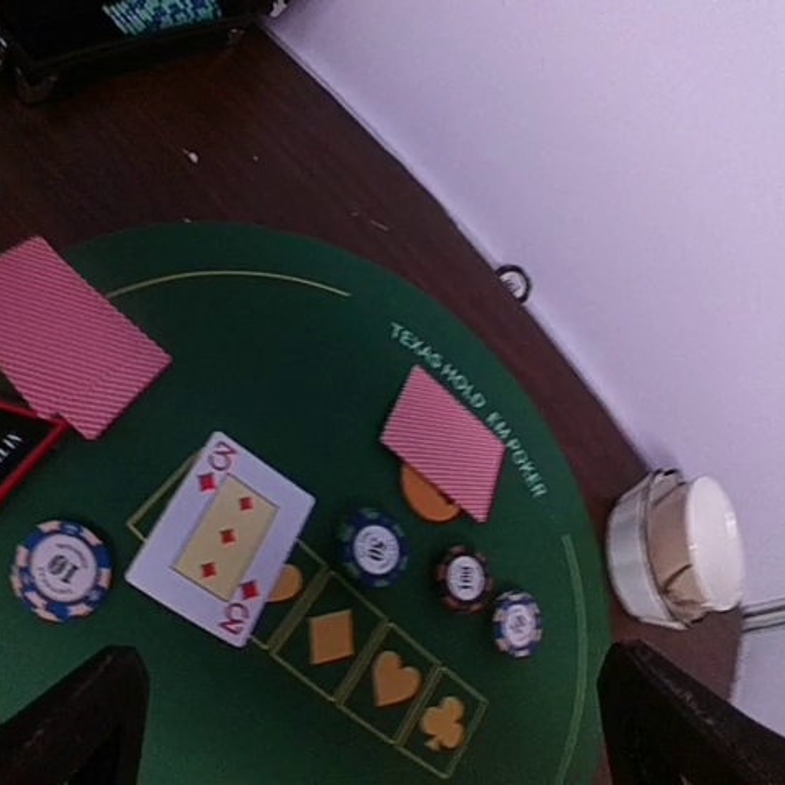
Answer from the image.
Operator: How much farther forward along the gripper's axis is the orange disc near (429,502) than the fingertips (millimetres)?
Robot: 208 millimetres ahead.
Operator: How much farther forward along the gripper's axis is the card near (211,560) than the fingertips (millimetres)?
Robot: 128 millimetres ahead.
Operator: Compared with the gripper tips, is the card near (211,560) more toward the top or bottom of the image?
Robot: The card near (211,560) is closer to the top edge than the gripper tips.
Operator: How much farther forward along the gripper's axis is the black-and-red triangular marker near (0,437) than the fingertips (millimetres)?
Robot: 111 millimetres ahead.
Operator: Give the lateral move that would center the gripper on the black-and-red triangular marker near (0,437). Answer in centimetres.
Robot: Approximately 15.6 centimetres left.
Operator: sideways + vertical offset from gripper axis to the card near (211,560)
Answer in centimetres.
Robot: Go 7.4 centimetres left and 8.4 centimetres down.
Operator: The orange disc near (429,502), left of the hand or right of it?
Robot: Looks like right.
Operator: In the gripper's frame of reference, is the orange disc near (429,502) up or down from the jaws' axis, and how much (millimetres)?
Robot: The gripper should go 105 millimetres down.
